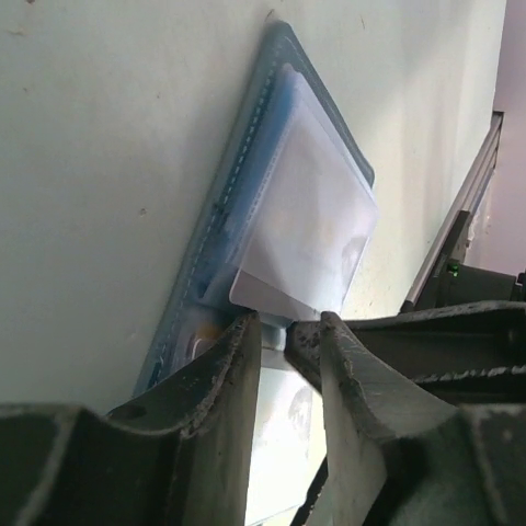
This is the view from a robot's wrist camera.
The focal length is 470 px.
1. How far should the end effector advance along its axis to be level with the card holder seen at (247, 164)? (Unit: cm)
1.8 cm
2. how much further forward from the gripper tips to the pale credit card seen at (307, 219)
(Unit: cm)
2.7 cm
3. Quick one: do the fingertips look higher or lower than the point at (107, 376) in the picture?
higher
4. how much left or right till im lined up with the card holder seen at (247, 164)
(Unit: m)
left by 0.010 m
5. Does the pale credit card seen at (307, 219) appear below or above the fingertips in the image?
above
